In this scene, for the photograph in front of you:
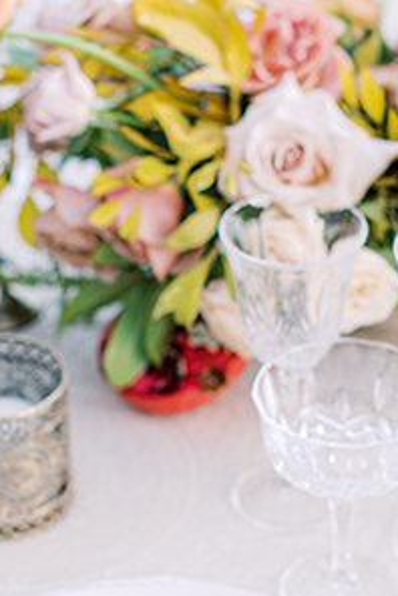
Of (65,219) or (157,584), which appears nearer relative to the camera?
(157,584)

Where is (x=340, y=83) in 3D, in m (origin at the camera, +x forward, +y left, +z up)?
(0.93, -0.10, 0.15)

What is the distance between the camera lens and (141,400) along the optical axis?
100cm

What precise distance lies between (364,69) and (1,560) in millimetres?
420

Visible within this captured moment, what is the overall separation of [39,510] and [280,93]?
319mm

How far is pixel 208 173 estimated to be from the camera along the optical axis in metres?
0.91

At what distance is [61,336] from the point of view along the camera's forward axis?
1.11 metres

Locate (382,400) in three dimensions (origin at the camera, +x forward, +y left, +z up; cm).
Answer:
(88, -12, -7)

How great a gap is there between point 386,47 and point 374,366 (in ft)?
0.90

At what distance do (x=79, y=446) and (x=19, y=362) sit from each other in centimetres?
9

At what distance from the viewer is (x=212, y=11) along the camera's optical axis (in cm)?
92

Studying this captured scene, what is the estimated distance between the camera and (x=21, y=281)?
3.45 feet

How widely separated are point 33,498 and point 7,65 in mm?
338

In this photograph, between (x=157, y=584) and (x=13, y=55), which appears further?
(x=13, y=55)

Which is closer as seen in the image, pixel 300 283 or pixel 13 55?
pixel 300 283

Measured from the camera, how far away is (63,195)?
3.13 ft

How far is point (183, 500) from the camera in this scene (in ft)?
3.05

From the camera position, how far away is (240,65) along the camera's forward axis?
3.00 ft

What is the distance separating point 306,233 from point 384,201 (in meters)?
0.11

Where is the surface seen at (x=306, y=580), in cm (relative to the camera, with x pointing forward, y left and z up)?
(85, -7, -18)

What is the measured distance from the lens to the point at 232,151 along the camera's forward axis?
898mm
